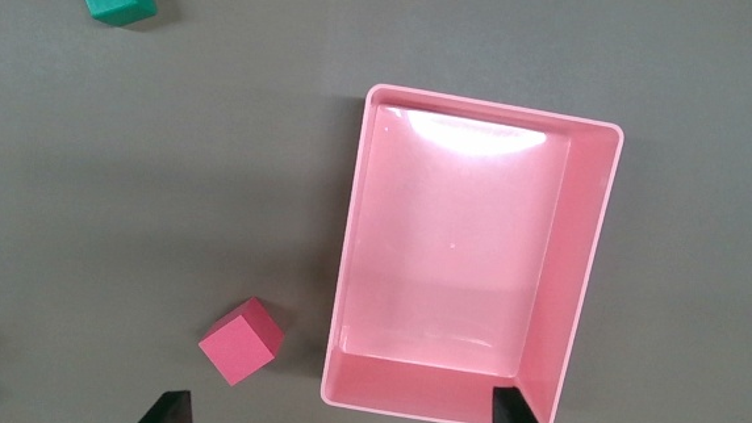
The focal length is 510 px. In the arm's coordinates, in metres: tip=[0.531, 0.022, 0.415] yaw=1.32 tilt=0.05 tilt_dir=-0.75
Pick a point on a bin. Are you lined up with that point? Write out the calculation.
Bin: pixel (581, 277)
Going straight down, the gripper lands at: (372, 206)
Gap right in the picture: about 0.207 m
Gap up in the picture: about -0.059 m
Picture right, in the arm's axes = (cos(yaw), sin(yaw)) = (cos(1.32), sin(1.32)) = (0.248, 0.969)
Picture up, in the arm's axes = (-sin(yaw), cos(yaw)) = (-0.969, 0.248)
Move = gap right * picture right + gap up * picture up = 0.207 * (0.248, 0.969) + (-0.059) * (-0.969, 0.248) = (0.109, 0.186) m
New position = tip + move = (0.531, 0.022) + (0.109, 0.186) = (0.640, 0.208) m
Length of the move = sqrt(0.109^2 + 0.186^2) = 0.216 m
Lined up (within 0.02 m)? 0.216 >= 0.02, so no
